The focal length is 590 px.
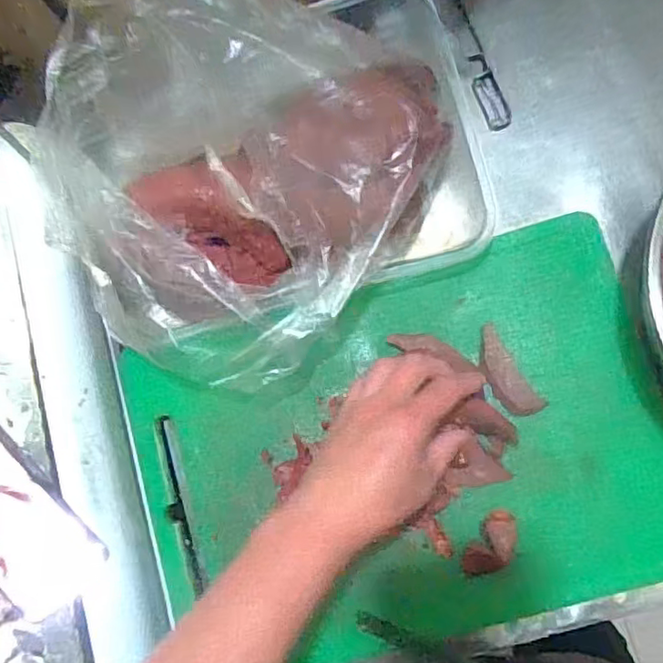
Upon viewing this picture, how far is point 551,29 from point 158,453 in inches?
21.89

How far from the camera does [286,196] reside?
484 mm

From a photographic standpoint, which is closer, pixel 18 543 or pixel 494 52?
pixel 18 543

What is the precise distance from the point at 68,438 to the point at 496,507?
36.5 cm

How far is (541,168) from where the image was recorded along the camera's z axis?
0.564m

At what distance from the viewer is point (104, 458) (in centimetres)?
50.2

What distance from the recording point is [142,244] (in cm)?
49.6

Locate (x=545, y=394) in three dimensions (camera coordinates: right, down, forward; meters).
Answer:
(0.187, 0.055, 0.507)

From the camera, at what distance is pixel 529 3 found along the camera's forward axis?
58.4 centimetres

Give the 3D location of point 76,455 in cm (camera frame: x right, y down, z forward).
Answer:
(-21.2, 10.4, 49.1)

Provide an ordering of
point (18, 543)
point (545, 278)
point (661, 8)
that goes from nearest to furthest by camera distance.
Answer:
point (18, 543)
point (545, 278)
point (661, 8)

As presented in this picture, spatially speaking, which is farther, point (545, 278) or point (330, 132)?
point (545, 278)

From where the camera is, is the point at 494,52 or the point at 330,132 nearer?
the point at 330,132

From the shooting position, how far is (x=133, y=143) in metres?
0.508

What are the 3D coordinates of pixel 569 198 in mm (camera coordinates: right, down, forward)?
(224, -124, 556)

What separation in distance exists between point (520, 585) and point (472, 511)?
0.241 feet

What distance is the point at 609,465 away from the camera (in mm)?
501

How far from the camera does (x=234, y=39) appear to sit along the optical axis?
0.450 meters

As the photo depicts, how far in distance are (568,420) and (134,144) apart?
17.34 inches

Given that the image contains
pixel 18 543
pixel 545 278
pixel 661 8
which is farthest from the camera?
pixel 661 8

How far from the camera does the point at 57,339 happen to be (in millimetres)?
515

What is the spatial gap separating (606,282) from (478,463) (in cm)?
19.6

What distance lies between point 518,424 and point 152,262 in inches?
13.56
